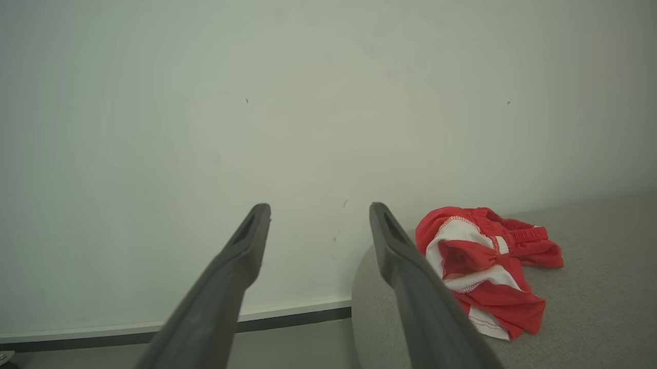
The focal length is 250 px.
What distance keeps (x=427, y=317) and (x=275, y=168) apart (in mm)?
497

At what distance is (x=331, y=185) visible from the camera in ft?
1.81

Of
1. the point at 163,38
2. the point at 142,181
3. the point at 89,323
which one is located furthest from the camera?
the point at 89,323

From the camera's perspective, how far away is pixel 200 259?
58.3cm

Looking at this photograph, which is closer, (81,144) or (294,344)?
(81,144)

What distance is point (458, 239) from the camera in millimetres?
257

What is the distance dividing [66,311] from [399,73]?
985mm

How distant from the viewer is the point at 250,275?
3.41 inches

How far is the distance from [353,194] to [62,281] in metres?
0.74

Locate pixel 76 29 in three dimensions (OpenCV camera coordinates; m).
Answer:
(-0.450, -0.311, 0.403)

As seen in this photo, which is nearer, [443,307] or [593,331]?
[443,307]

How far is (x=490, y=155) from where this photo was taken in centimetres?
56.1

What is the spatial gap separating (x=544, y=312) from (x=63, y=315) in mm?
1002

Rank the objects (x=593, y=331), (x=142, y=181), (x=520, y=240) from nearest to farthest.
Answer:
(x=593, y=331), (x=520, y=240), (x=142, y=181)

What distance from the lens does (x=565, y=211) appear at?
1.473 feet

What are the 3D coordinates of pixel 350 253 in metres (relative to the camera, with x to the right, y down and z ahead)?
(0.054, 0.122, 0.620)

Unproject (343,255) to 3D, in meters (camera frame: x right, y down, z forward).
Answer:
(0.036, 0.129, 0.621)

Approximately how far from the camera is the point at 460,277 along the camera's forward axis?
279 mm

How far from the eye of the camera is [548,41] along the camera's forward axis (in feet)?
1.55

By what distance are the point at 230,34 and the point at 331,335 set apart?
2.322 feet

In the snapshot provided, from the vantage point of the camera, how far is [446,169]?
0.56 m

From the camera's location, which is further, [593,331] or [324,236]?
[324,236]

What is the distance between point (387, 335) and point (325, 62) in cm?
47.0
